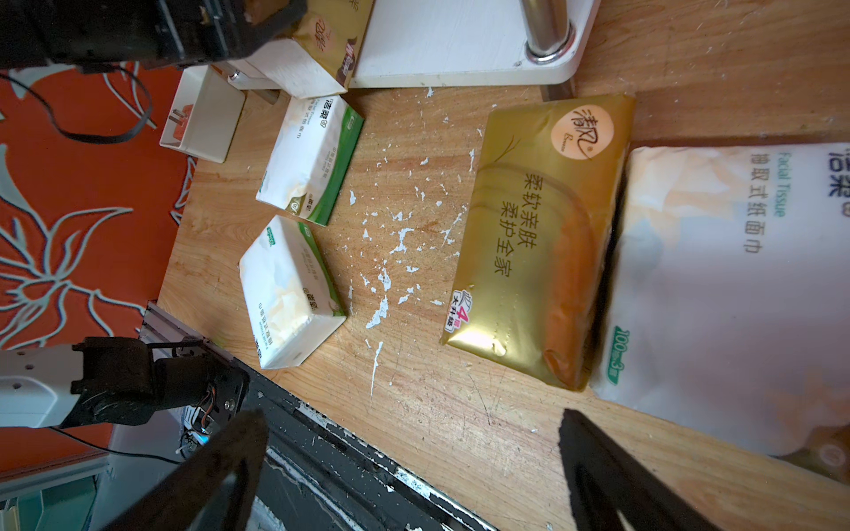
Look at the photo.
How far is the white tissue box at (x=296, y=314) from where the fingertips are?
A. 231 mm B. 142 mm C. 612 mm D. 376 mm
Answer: A
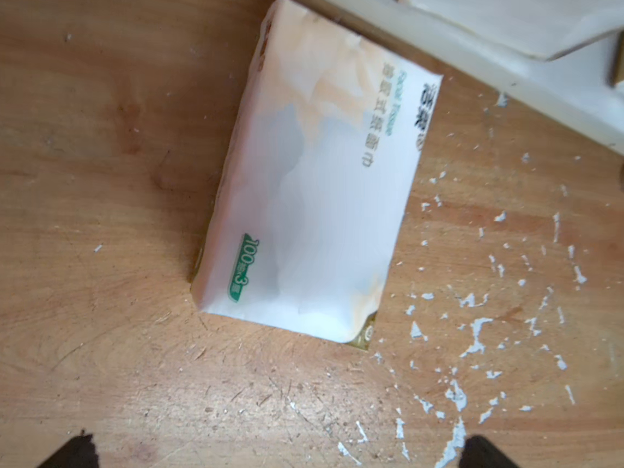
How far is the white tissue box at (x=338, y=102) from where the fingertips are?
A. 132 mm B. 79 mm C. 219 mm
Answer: A
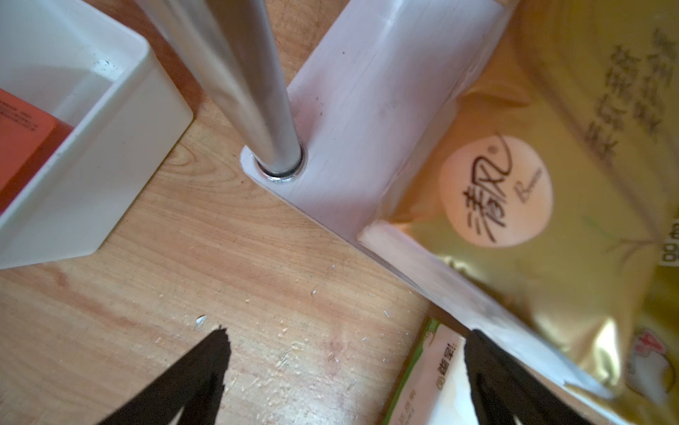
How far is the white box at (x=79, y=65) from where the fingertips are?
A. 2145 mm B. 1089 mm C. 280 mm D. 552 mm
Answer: C
